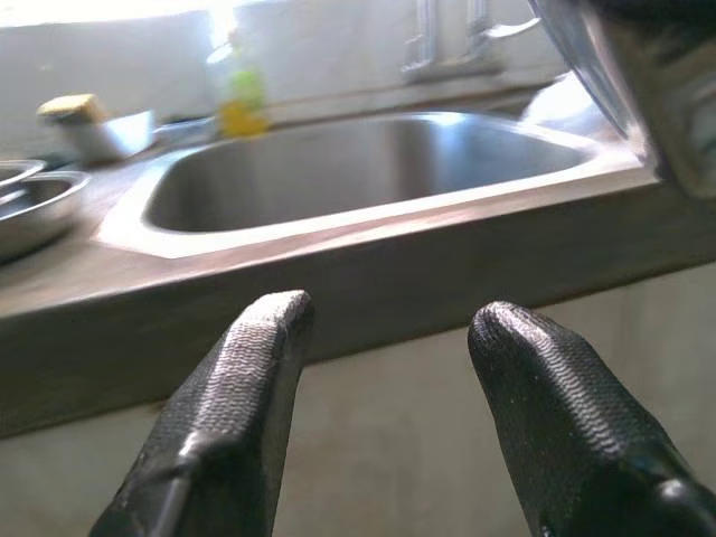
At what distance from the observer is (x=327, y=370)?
13.01 inches

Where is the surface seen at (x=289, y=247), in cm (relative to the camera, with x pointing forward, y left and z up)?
(28.1, 4.4, 1.1)

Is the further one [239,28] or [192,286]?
[239,28]

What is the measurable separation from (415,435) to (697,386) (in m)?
0.296

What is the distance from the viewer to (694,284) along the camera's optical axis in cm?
38.2

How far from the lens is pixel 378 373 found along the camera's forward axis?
34.3 cm

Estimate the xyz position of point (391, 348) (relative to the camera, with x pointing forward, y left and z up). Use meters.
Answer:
(0.334, -0.022, -0.061)

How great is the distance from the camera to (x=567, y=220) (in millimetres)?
305

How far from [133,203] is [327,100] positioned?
433mm

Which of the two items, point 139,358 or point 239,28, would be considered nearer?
point 139,358

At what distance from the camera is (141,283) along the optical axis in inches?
10.22

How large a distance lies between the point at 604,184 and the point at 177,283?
289 mm

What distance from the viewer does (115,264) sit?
291 mm

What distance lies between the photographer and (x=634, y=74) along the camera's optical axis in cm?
12.2

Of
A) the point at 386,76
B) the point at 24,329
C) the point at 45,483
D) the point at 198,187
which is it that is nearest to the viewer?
the point at 24,329

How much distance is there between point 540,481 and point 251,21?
2.488ft

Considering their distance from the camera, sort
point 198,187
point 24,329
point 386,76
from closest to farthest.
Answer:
point 24,329 → point 198,187 → point 386,76

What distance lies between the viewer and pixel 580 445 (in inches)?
2.42

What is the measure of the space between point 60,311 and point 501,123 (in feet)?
1.736

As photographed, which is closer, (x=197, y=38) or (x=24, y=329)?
(x=24, y=329)

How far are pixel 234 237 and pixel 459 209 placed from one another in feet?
0.500

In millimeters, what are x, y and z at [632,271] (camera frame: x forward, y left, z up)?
(343, -204, -5)

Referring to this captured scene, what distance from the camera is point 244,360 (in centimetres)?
6.9
